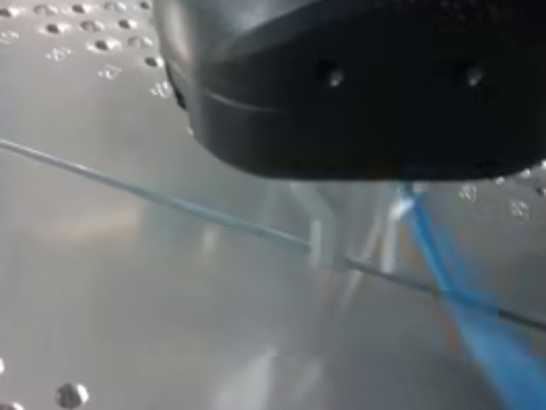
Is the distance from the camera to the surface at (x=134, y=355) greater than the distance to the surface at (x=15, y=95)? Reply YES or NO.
NO

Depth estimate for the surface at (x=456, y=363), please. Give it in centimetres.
About 17.0 cm

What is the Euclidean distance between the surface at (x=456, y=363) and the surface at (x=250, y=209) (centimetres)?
About 7.8 cm

